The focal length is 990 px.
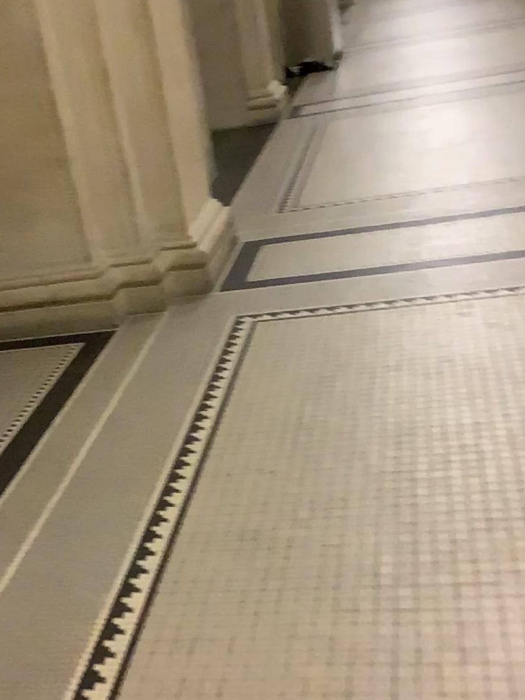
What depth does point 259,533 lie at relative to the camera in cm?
254

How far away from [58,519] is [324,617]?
924 millimetres

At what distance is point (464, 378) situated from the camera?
325cm

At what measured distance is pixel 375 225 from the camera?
499cm

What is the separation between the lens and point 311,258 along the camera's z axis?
4.69m

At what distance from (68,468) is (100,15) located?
205 centimetres

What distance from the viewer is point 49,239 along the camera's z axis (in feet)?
14.1

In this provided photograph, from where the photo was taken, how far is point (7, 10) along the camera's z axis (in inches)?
154

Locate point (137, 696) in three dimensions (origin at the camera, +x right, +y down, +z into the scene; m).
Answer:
(-0.26, 0.72, 2.02)

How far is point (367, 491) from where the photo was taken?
267 centimetres

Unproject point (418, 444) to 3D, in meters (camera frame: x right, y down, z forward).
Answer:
(0.45, 0.27, 2.87)

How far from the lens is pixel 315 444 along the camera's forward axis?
2960 mm

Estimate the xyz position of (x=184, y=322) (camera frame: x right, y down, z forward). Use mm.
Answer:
(-329, -112, 4177)

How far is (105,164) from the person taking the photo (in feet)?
14.2
